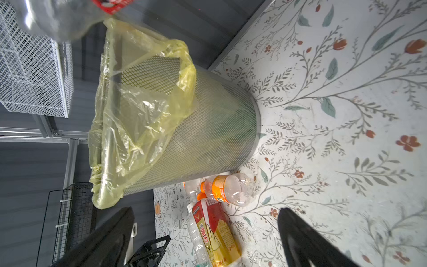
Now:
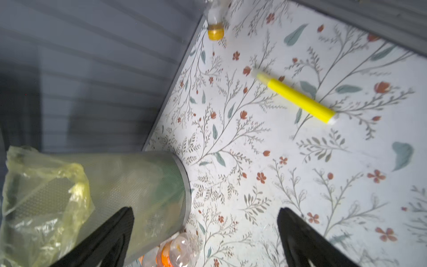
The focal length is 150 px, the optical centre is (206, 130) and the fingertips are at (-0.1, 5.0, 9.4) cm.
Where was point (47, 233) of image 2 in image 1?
[153, 112]
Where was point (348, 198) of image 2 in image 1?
out of view
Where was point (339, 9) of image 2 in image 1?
out of view
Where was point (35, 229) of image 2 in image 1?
[142, 103]
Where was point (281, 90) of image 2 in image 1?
out of view
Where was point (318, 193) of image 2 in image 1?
out of view
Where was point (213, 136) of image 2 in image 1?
[327, 75]
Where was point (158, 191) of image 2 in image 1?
[231, 122]
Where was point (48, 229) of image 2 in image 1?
[154, 109]
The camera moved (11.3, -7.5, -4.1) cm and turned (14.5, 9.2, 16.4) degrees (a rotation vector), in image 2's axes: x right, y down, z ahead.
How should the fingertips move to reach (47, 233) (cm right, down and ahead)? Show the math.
In image 1: (153, 112)
Lens distortion: small
With the camera's turn undone = (153, 112) rotated by (-14.5, -9.2, -16.4) degrees = (126, 171)
Parallax in x = 126 - 47 = 79 px
Pixels from centre = 126 - 206 = -80 px
Depth = (focal length * move right - pixels from centre * move ahead) / parallax = (150 * 11.3 - (-80) * (-4.1)) / 79 = (1695 - 328) / 79 = 1367 / 79 = 17.3 cm
Right of the camera ~ -18.3 cm
Down from the camera ~ 11.2 cm
From the fingertips = (right, down, depth) - fingertips = (-18.3, 11.2, 17.3) - (-0.1, 5.0, 9.4) = (-18.2, 6.2, 7.9) cm
Between the fingers? no
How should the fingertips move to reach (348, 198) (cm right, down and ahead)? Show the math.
In image 1: out of view, so can't triangulate
Estimated depth ~ 17.4 cm
Right of the camera ~ 16.6 cm
Down from the camera ~ 7.4 cm
From the fingertips = (right, down, depth) - fingertips = (16.6, 7.4, 17.4) - (-0.1, 5.0, 9.4) = (16.7, 2.4, 8.0) cm
Between the fingers? no
